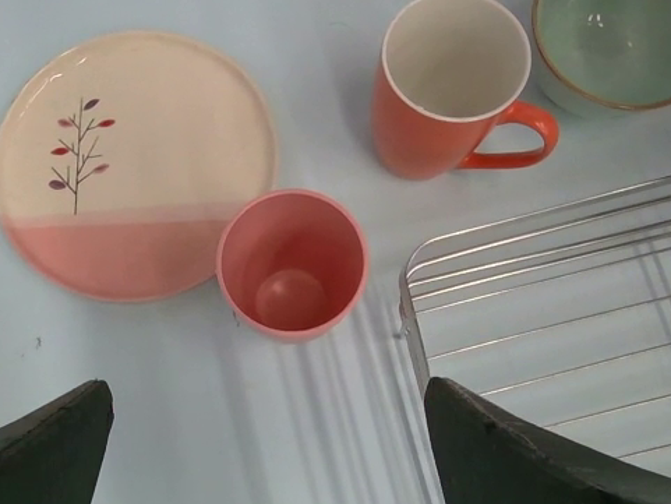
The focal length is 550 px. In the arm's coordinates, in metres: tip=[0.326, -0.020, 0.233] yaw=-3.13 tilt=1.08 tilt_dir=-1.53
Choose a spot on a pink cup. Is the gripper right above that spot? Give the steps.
Pink cup: at (293, 250)
Going straight down, the gripper lands at: (285, 421)
Offset right in the image ≈ 0.007 m
Offset up in the image ≈ 0.108 m
Image right, in the arm's axes = (cos(yaw), sin(yaw)) = (cos(-3.13), sin(-3.13)) = (-1.000, -0.012)
Image up, in the arm's axes = (-sin(yaw), cos(yaw)) = (0.012, -1.000)
Move = offset right × image right + offset up × image up = 0.007 × (-1.000, -0.012) + 0.108 × (0.012, -1.000) = (-0.006, -0.108) m
Target = tip + move = (0.326, -0.020) + (-0.006, -0.108) = (0.320, -0.128) m
Length of the move = √((-0.006)² + (-0.108)²) = 0.108 m
Lined up (within 0.02 m)? 0.108 ≥ 0.02, so no
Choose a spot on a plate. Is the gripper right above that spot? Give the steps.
Plate: at (136, 143)
Going straight down, the gripper lands at: (285, 421)
Offset right in the image ≈ -0.108 m
Offset up in the image ≈ 0.202 m
Image right, in the arm's axes = (cos(yaw), sin(yaw)) = (cos(-3.13), sin(-3.13)) = (-1.000, -0.012)
Image up, in the arm's axes = (-sin(yaw), cos(yaw)) = (0.012, -1.000)
Move = offset right × image right + offset up × image up = -0.108 × (-1.000, -0.012) + 0.202 × (0.012, -1.000) = (0.110, -0.201) m
Target = tip + move = (0.326, -0.020) + (0.110, -0.201) = (0.436, -0.221) m
Length of the move = √(0.110² + (-0.201)²) = 0.229 m
Lined up (within 0.02 m)? 0.229 ≥ 0.02, so no
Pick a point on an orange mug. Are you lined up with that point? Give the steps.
Orange mug: at (455, 62)
Going straight down, the gripper lands at: (285, 421)
Offset right in the image ≈ 0.111 m
Offset up in the image ≈ 0.220 m
Image right, in the arm's axes = (cos(yaw), sin(yaw)) = (cos(-3.13), sin(-3.13)) = (-1.000, -0.012)
Image up, in the arm's axes = (-sin(yaw), cos(yaw)) = (0.012, -1.000)
Move = offset right × image right + offset up × image up = 0.111 × (-1.000, -0.012) + 0.220 × (0.012, -1.000) = (-0.108, -0.221) m
Target = tip + move = (0.326, -0.020) + (-0.108, -0.221) = (0.218, -0.241) m
Length of the move = √((-0.108)² + (-0.221)²) = 0.246 m
Lined up (within 0.02 m)? 0.246 ≥ 0.02, so no
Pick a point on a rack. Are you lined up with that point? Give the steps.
Rack: at (569, 313)
Going straight down, the gripper lands at: (285, 421)
Offset right in the image ≈ 0.199 m
Offset up in the image ≈ 0.073 m
Image right, in the arm's axes = (cos(yaw), sin(yaw)) = (cos(-3.13), sin(-3.13)) = (-1.000, -0.012)
Image up, in the arm's axes = (-sin(yaw), cos(yaw)) = (0.012, -1.000)
Move = offset right × image right + offset up × image up = 0.199 × (-1.000, -0.012) + 0.073 × (0.012, -1.000) = (-0.198, -0.075) m
Target = tip + move = (0.326, -0.020) + (-0.198, -0.075) = (0.128, -0.095) m
Length of the move = √((-0.198)² + (-0.075)²) = 0.212 m
Lined up (within 0.02 m)? 0.212 ≥ 0.02, so no
